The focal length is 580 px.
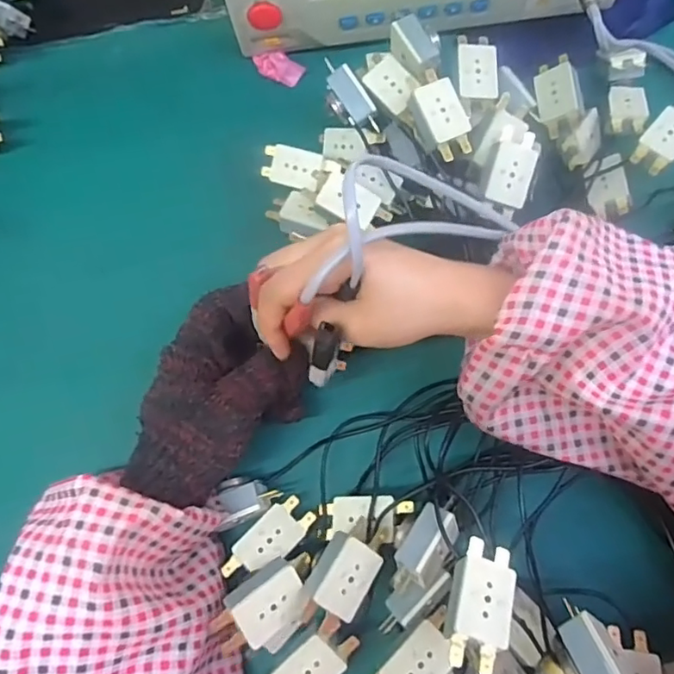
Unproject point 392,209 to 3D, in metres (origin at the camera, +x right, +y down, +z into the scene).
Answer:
(0.039, -0.088, 0.393)

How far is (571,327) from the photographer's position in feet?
0.89

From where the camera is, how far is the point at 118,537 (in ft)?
0.96

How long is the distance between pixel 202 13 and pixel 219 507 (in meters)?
0.40

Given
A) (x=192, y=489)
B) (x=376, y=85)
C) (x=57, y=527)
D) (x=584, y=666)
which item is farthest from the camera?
(x=376, y=85)

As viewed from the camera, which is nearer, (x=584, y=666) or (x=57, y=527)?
(x=584, y=666)

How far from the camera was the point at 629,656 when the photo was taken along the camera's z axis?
0.966 feet

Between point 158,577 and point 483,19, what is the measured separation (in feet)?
1.49

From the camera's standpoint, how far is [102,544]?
28.9 centimetres

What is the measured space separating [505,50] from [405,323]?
297mm

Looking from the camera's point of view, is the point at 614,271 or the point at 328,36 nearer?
the point at 614,271

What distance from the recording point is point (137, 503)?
1.001ft

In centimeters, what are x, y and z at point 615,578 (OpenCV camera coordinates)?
(18.3, 15.8, 36.6)

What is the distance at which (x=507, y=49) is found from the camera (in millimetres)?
461

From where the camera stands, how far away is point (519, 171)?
14.03 inches

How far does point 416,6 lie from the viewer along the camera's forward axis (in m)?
0.42

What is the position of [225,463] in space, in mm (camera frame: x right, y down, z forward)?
(-63, 72, 338)

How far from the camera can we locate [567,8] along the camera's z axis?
0.42 meters

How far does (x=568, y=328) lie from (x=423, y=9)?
0.964 feet

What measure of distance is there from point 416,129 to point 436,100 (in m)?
0.02

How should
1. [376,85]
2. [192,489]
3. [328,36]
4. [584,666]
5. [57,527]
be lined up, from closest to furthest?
1. [584,666]
2. [57,527]
3. [192,489]
4. [376,85]
5. [328,36]

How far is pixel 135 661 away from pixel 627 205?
40.7 centimetres

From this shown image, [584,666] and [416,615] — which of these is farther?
[416,615]
